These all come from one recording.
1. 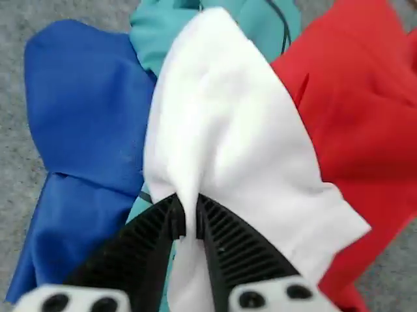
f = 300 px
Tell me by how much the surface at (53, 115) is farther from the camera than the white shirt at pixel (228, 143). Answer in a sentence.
Measured from the camera, the surface at (53, 115) sits behind the white shirt at pixel (228, 143) by 7.3 centimeters.
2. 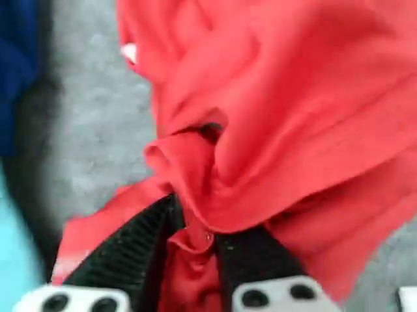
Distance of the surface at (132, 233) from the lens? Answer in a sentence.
The surface at (132, 233) appears at a camera distance of 10.1 centimeters.
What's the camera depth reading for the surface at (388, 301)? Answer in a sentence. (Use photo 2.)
The surface at (388, 301) has a depth from the camera of 14.7 centimeters.
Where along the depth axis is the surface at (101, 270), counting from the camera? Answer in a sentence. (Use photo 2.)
The distance between the lens and the surface at (101, 270) is 8.5 centimeters.
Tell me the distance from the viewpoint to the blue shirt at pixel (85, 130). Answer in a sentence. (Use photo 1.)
Along the camera's viewing axis, the blue shirt at pixel (85, 130) is 21.3 centimeters out.
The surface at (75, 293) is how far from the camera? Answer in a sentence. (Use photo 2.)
The surface at (75, 293) lies at roughly 7.4 centimeters from the camera.
